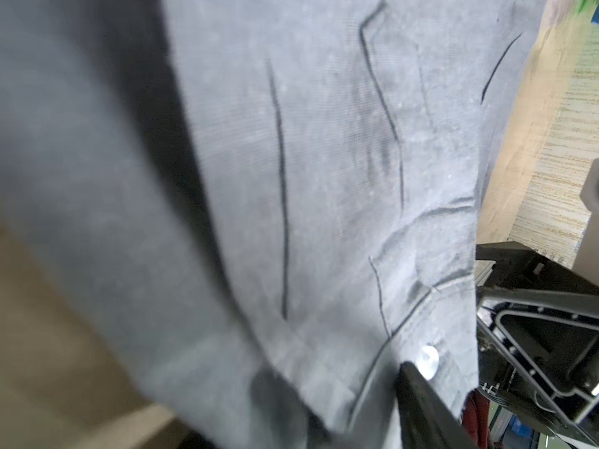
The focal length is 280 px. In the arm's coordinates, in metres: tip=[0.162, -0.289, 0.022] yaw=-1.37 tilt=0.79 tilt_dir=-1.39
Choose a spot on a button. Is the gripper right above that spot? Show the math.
Button: at (426, 359)
Going straight down, the gripper lands at: (323, 379)
Gap right in the image ≈ 0.036 m
Gap up in the image ≈ -0.006 m (as if seen from straight overhead; perspective puts the point's pixel above the landing spot)
Image right, in the arm's axes = (cos(yaw), sin(yaw)) = (cos(-1.37), sin(-1.37)) = (0.199, -0.980)
Image up, in the arm's axes = (-sin(yaw), cos(yaw)) = (0.980, 0.199)
Move = gap right × image right + gap up × image up = 0.036 × (0.199, -0.980) + (-0.006) × (0.980, 0.199) = (0.001, -0.036) m
New position = tip + move = (0.162, -0.289) + (0.001, -0.036) = (0.163, -0.325) m
Length of the move = √(0.001² + (-0.036)²) = 0.036 m
Lined up (within 0.02 m)? 0.036 ≥ 0.02, so no
